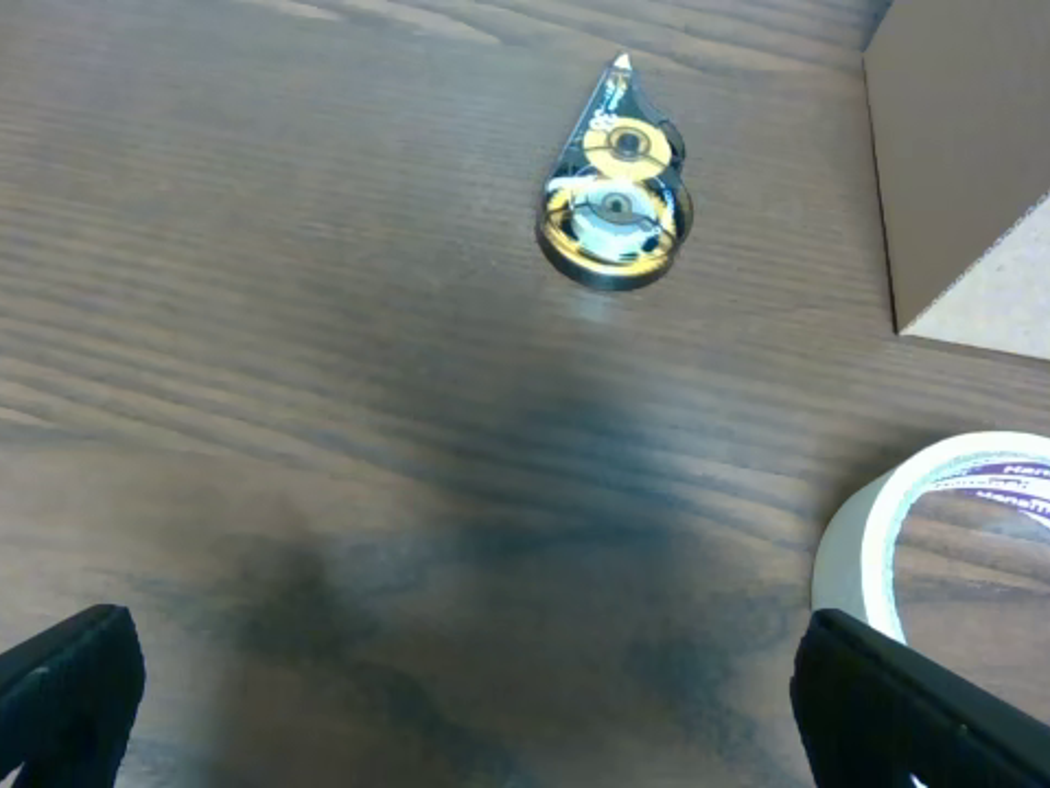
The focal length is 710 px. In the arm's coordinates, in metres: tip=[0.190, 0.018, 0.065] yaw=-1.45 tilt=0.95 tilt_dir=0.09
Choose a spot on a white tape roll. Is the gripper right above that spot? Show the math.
White tape roll: pixel (1029, 471)
Where the gripper would land: (443, 699)
Error right in the picture ≈ 0.144 m
Error up in the picture ≈ 0.051 m
Picture right, in the arm's axes = (cos(yaw), sin(yaw)) = (cos(-1.45), sin(-1.45)) = (0.121, -0.993)
Picture up, in the arm's axes = (-sin(yaw), cos(yaw)) = (0.993, 0.121)
Move = error right × picture right + error up × picture up = 0.144 × (0.121, -0.993) + 0.051 × (0.993, 0.121) = (0.068, -0.137) m
New position = tip + move = (0.190, 0.018) + (0.068, -0.137) = (0.258, -0.119) m
Length of the move = √(0.068² + (-0.137)²) = 0.153 m
Lined up (within 0.02 m)? 0.153 ≥ 0.02, so no
